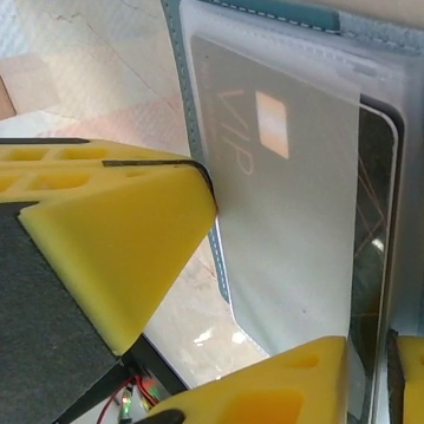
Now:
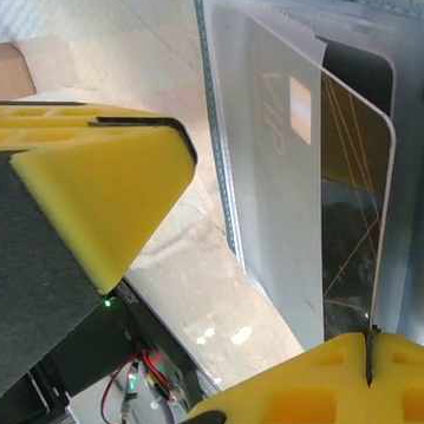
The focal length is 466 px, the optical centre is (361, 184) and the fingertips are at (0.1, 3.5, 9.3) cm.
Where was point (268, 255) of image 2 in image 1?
[257, 300]
